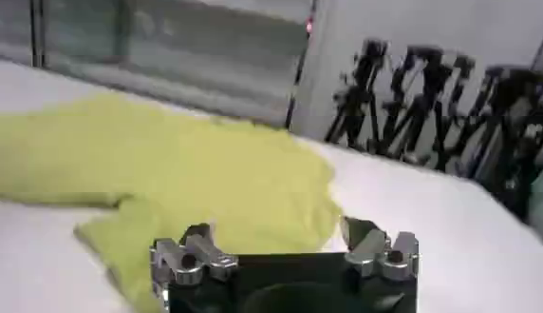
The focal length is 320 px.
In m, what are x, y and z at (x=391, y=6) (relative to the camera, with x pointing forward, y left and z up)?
(1.246, -0.478, 0.596)

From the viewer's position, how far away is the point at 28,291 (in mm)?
194

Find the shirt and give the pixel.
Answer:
(185, 175)

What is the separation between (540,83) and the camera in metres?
1.064

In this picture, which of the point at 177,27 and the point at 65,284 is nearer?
the point at 65,284

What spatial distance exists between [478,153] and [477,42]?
43.2cm

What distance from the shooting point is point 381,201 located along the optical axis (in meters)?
0.387

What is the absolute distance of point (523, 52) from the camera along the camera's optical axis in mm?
1162

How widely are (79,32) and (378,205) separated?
1428 mm

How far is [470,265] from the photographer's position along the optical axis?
0.295 metres

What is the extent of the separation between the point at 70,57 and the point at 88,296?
4.578 ft

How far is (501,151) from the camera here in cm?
112.2

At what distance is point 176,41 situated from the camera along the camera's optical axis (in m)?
1.315

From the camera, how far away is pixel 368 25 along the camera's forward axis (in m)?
1.283

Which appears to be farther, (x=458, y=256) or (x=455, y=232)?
(x=455, y=232)

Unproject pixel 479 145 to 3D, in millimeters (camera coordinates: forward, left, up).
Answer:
(1168, -785, 43)

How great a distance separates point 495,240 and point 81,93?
0.668m

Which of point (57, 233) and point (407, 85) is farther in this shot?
point (407, 85)
